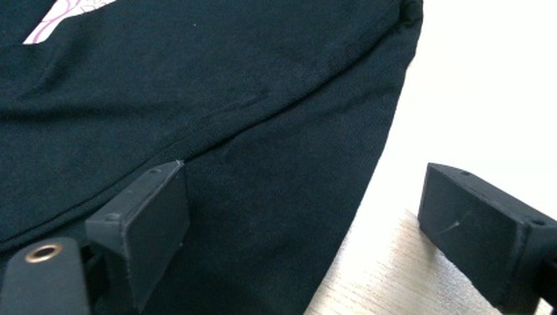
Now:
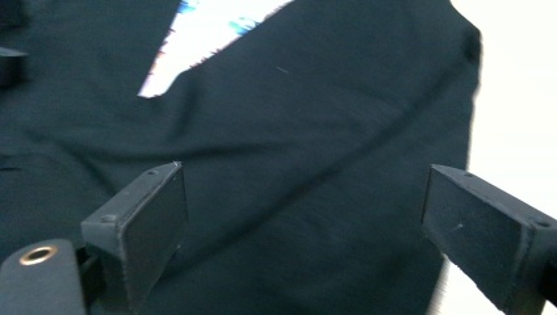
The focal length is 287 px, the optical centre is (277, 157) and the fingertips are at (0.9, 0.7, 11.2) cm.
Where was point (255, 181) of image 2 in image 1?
[128, 149]
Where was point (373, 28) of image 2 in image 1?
out of view
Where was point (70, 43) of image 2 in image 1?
out of view
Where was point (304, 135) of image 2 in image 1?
[199, 99]
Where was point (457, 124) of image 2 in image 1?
[380, 93]
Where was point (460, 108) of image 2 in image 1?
[386, 77]
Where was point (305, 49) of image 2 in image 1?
[225, 2]
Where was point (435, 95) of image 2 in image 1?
[361, 62]
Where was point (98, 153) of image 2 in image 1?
out of view
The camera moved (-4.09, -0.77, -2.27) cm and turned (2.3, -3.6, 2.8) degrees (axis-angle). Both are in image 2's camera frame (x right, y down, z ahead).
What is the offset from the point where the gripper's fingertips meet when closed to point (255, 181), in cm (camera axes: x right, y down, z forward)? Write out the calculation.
Same point in image 1: (128, 149)
Lens distortion: small
Without the rotation = (128, 149) rotated by (-2.3, 3.6, -2.8) degrees = (150, 167)
Parallax in x = 150 - 255 = -105 px
Pixels from centre = 150 - 277 = -127 px
Depth = (focal length * move right - pixels from centre * move ahead) / parallax = (287 * (-4.09) - (-127) * (-2.27)) / (-105) = (-1173.83 - 288.29) / (-105) = -1462.12 / (-105) = 13.9 cm
Right of the camera = (x - centre x) * depth / focal length = (255 - 277) * 13.9 / 287 = -1.1 cm
Down from the camera = (y - centre y) * depth / focal length = (181 - 157) * 13.9 / 287 = 1.2 cm
Offset = (right, down, depth) - fingertips = (-1.1, 1.2, 13.9) - (0.9, 0.7, 11.2) = (-2.0, 0.5, 2.7) cm
Is that point where the fingertips would close? no
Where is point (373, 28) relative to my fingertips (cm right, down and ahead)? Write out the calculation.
Same point in image 1: out of view, so can't triangulate
Estimated depth ≈ 18.9 cm
Right of the camera = (x - centre x) * depth / focal length = (373 - 277) * 18.9 / 287 = 6.3 cm
Down from the camera = (y - centre y) * depth / focal length = (28 - 157) * 18.9 / 287 = -8.5 cm
Offset = (right, down, depth) - fingertips = (6.3, -8.5, 18.9) - (0.9, 0.7, 11.2) = (5.4, -9.2, 7.7) cm
Is that point where the fingertips would close? no
